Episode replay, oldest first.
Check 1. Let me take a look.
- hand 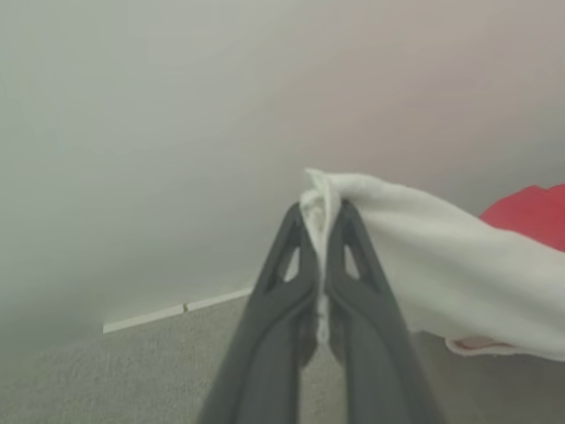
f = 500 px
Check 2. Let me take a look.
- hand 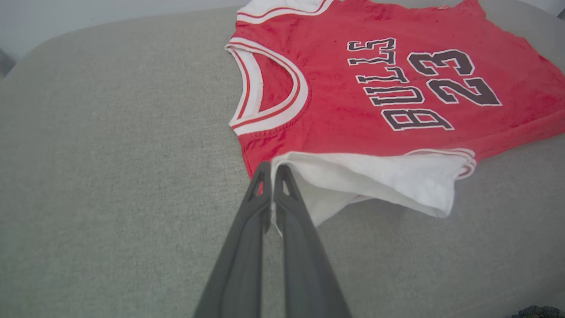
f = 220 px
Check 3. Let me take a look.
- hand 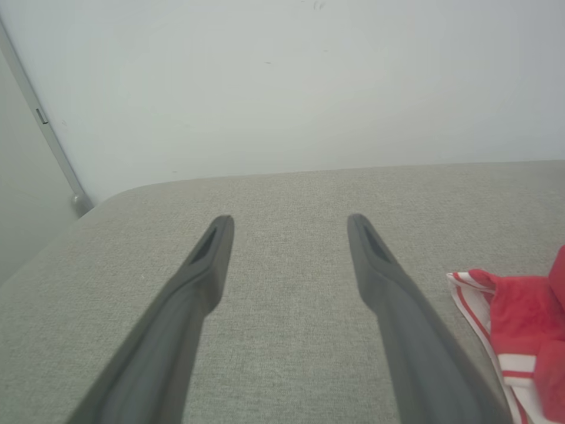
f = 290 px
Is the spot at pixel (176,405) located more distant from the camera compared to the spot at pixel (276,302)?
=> no
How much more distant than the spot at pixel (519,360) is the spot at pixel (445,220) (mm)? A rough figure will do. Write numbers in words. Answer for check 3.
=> one hundred forty-five millimetres
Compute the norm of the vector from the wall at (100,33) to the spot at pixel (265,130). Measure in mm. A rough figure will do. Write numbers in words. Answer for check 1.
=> one hundred forty-seven millimetres
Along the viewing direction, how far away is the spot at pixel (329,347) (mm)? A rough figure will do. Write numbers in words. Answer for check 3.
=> two hundred twelve millimetres
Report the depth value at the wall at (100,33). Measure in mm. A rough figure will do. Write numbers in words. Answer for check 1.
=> three hundred seventy millimetres
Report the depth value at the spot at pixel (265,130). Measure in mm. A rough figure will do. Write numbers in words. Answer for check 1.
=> four hundred thirty-four millimetres
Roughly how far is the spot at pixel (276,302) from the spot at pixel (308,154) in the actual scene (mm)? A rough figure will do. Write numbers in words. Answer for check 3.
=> four hundred ninety-three millimetres
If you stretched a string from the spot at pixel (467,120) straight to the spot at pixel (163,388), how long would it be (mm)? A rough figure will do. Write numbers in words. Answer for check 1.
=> three hundred thirty-four millimetres
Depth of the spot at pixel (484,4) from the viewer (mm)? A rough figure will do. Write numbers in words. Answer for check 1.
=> three hundred seventy millimetres
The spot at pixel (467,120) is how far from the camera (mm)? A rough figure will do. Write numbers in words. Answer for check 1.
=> four hundred forty-one millimetres
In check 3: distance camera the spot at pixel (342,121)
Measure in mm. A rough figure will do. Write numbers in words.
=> six hundred thirty-five millimetres
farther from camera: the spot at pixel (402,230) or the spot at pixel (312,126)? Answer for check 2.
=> the spot at pixel (312,126)
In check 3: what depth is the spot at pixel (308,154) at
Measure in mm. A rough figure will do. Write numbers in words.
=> six hundred eighty-eight millimetres
